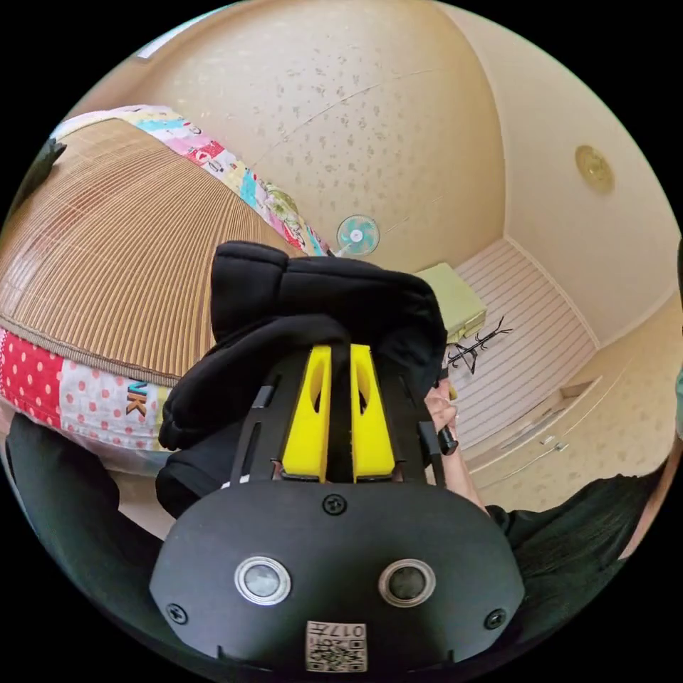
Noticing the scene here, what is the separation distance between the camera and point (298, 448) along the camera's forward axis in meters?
0.065

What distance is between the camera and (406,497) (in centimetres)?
4.5

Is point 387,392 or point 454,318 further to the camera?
point 454,318

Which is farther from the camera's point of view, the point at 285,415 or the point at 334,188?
the point at 334,188

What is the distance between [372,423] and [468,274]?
347.4 centimetres

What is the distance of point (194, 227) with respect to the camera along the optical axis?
395 millimetres

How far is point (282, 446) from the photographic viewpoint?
65 millimetres

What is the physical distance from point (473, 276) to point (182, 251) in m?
3.448

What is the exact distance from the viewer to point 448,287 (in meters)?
2.470

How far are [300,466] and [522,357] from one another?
322.8cm

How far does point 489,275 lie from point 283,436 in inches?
140.06

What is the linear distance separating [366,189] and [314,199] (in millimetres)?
515

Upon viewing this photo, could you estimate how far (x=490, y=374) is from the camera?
2266 millimetres

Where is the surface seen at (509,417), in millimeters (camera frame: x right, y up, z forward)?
(2267, -1007, 2005)

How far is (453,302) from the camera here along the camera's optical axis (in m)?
2.378

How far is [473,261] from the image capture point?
106.31 inches

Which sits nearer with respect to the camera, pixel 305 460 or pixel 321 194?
pixel 305 460

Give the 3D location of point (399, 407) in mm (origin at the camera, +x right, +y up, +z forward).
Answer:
(25, -28, 81)

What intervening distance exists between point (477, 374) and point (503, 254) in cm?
205.0

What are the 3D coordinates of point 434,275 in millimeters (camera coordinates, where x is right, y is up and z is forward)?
(1320, 956, 2613)

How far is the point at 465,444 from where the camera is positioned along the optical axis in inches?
87.25

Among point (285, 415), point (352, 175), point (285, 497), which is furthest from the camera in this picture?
point (352, 175)

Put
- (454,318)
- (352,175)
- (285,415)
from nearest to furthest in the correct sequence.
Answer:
(285,415)
(352,175)
(454,318)
